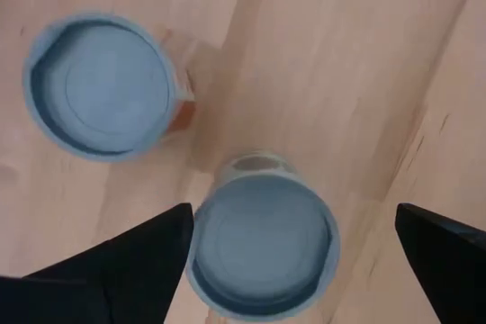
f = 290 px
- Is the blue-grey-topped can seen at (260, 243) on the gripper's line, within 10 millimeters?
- No
